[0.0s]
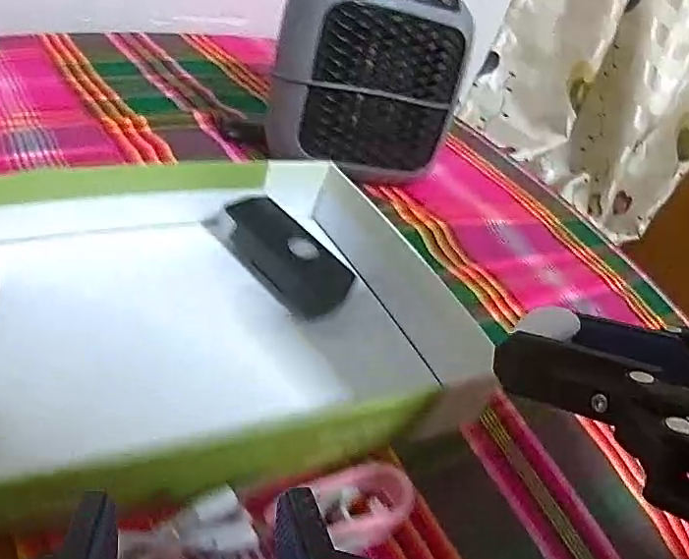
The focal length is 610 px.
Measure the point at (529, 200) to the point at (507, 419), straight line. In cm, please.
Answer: 26.1 cm
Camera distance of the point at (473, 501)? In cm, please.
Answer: 21.9 cm
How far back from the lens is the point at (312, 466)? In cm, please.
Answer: 19.4 cm
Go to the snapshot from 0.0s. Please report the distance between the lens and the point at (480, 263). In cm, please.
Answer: 36.3 cm
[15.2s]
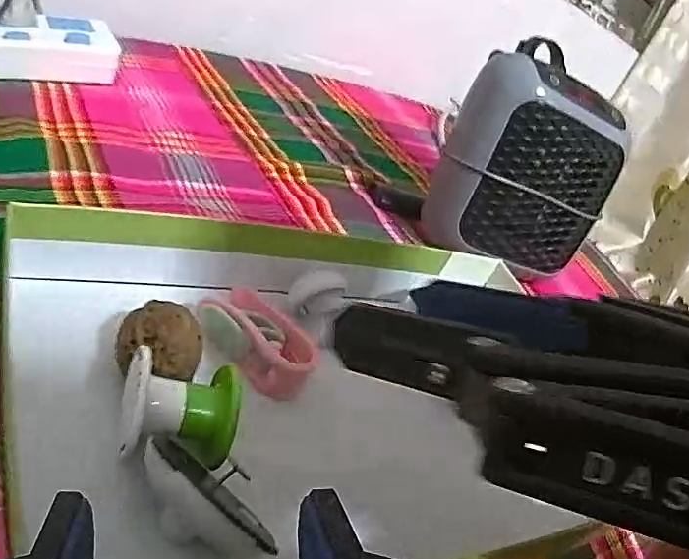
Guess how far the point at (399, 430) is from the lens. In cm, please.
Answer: 23.6 cm
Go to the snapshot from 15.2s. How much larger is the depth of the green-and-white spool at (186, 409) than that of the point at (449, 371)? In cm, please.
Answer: 2.7 cm
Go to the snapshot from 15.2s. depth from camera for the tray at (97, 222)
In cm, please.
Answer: 20.4 cm
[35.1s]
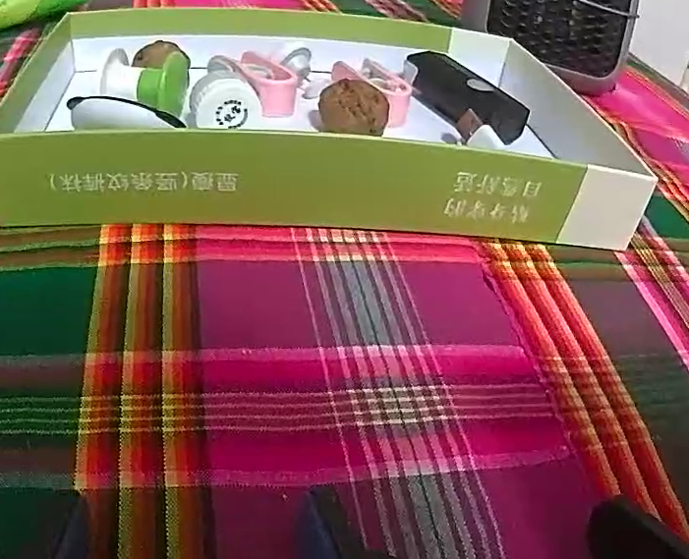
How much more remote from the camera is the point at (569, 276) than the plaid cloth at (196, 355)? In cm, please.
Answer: 5.9 cm
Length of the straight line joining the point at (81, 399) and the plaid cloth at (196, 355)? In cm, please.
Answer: 3.3 cm
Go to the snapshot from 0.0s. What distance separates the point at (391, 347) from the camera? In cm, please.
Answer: 26.8 cm
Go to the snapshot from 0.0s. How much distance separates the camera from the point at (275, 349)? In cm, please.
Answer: 24.3 cm
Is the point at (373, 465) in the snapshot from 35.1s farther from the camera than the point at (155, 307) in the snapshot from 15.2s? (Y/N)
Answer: N
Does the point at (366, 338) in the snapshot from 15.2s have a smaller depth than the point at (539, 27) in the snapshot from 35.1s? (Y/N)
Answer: Y
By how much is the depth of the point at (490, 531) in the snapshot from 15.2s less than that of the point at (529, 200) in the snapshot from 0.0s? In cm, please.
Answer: 25.7 cm
